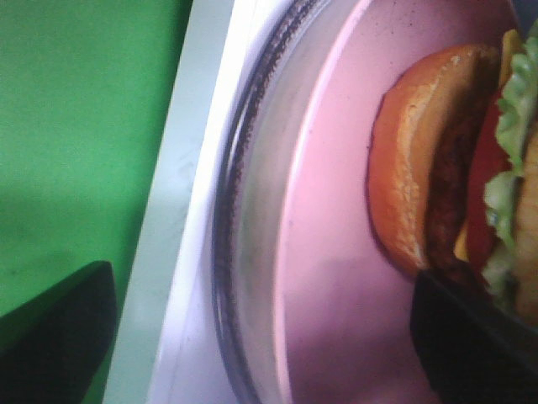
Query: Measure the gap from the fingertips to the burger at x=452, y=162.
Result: 8 cm.
